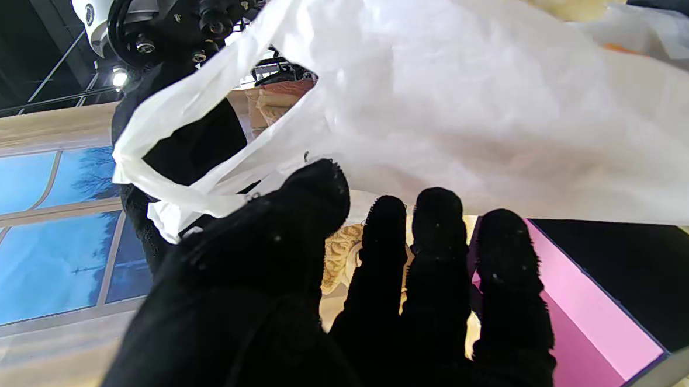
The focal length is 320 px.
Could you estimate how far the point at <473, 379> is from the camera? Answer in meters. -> Roughly 0.089 m
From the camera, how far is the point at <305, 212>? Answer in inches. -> Roughly 3.2 in
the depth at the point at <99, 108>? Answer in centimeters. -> Roughly 100.2 cm
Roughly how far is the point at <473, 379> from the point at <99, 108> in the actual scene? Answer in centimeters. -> Roughly 127.3 cm
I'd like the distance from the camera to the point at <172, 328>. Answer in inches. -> Roughly 2.1 in
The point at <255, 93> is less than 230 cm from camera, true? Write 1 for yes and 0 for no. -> 1
